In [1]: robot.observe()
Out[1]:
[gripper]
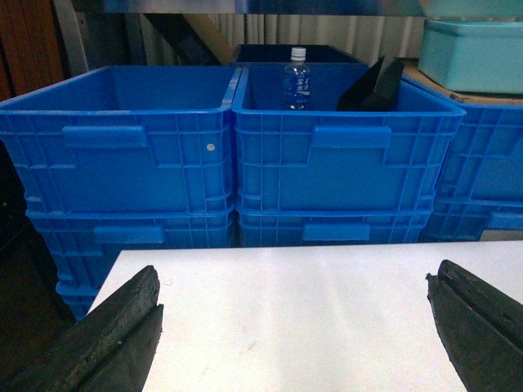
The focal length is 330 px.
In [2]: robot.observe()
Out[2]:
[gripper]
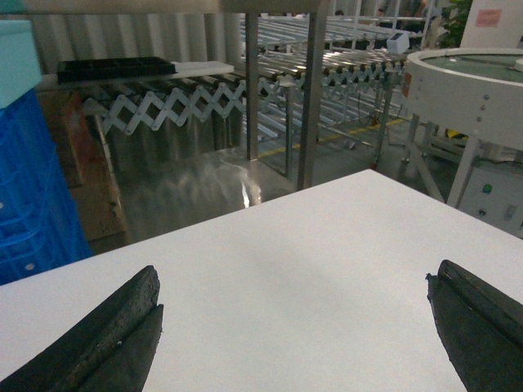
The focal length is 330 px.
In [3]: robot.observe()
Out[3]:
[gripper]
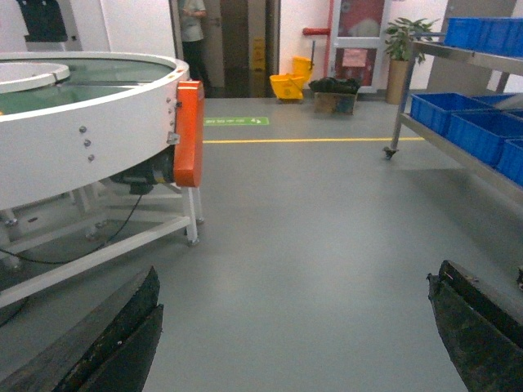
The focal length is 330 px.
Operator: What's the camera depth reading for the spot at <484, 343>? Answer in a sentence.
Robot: I'd say 7.8 centimeters.
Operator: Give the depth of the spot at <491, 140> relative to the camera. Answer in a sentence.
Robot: That's 165.9 centimeters.
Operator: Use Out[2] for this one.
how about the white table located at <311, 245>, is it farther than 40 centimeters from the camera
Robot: yes
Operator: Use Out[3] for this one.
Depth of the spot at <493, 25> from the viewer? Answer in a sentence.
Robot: I'd estimate 178.9 centimeters.
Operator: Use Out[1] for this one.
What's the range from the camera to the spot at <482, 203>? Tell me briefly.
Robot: About 54.4 centimeters from the camera.
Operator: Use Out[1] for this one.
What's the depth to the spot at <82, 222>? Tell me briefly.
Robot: Approximately 49.6 centimeters.
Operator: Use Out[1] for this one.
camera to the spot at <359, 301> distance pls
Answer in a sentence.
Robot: The depth is 42.5 centimeters.
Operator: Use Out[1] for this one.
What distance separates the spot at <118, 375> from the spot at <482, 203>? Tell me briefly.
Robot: Estimated: 60.8 centimeters.
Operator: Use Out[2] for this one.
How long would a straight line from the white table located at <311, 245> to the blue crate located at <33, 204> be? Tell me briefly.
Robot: Around 43.3 centimeters.
